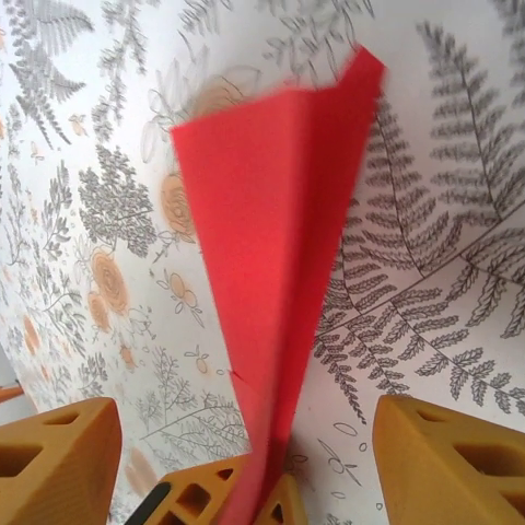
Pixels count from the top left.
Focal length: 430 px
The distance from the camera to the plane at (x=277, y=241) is 13 centimetres.
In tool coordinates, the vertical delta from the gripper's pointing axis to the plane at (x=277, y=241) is 2 centimetres up.
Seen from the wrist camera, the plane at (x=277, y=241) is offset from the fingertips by 1 centimetre to the right.
